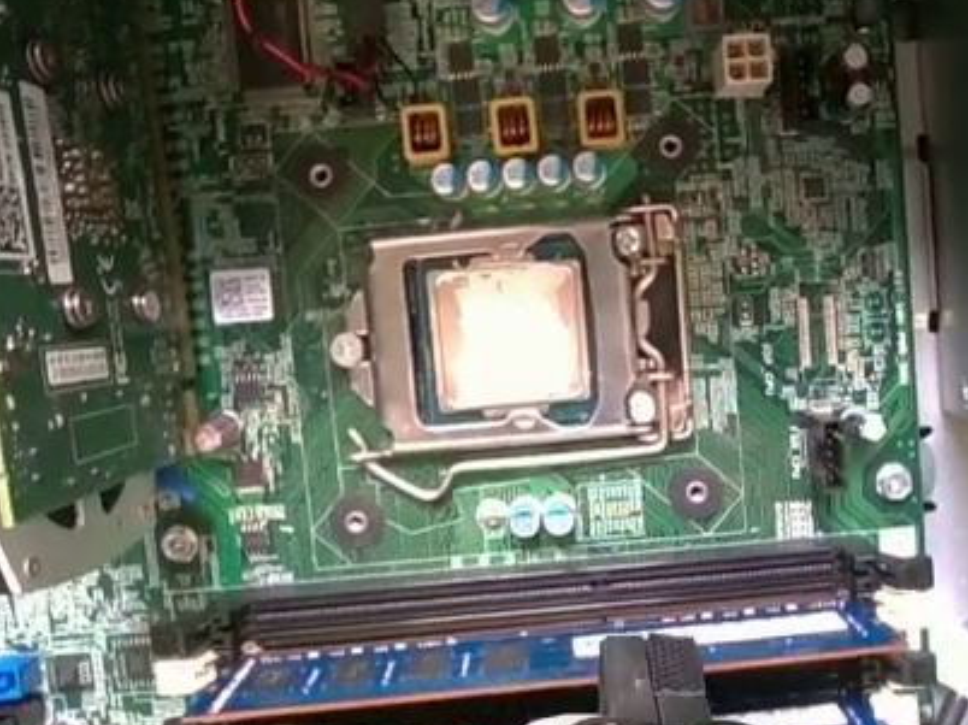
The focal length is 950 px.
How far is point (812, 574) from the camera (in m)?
0.205
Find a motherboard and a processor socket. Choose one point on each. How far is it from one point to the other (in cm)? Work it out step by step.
Motherboard: at (420, 155), depth: about 19.6 cm
Processor socket: at (528, 345), depth: about 20.1 cm
Offset in the image plane: about 4.5 cm
Depth offset = 20.1 - 19.6 = 0.5 cm
Total distance = sqrt(offset in the image plane^2 + depth offset^2) = sqrt(4.5^2 + 0.5^2) = 4.5 cm
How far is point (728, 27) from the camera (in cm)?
20.2
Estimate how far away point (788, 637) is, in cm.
18.3
